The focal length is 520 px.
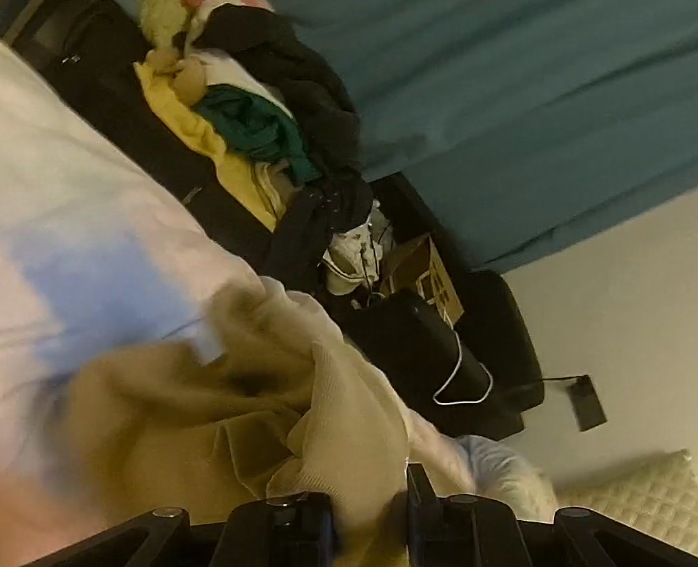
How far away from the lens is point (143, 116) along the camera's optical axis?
0.855m

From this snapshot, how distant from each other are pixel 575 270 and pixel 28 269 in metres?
1.711

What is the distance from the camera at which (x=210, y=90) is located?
3.024 ft

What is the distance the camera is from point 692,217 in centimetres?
151.2

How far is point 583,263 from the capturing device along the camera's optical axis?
1.680 meters

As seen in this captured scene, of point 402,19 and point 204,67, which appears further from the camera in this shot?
point 402,19

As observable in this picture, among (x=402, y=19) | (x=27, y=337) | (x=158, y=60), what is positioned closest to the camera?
(x=27, y=337)

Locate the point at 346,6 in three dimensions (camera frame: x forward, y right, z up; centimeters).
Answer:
(115.8, -1.3, 70.6)

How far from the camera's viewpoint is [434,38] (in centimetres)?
121.7

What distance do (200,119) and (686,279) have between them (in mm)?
1517

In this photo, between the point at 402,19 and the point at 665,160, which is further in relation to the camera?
the point at 665,160

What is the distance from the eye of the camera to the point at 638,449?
127.6 centimetres

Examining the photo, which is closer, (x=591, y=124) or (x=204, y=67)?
(x=204, y=67)

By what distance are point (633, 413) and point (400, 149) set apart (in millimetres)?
1047

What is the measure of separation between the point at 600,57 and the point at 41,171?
1390mm

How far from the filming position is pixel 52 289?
342 millimetres

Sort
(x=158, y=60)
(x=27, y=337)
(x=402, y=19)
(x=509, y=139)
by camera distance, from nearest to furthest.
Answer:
(x=27, y=337)
(x=158, y=60)
(x=402, y=19)
(x=509, y=139)

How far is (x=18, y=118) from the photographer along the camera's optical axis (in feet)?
1.190

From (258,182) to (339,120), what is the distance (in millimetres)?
216

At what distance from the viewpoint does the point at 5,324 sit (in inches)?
11.67

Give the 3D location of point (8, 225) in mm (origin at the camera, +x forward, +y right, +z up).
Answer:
(323, -258, 51)

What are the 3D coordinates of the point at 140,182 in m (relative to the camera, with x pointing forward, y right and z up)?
(0.472, -0.206, 0.104)

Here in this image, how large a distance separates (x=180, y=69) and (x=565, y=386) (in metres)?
1.404
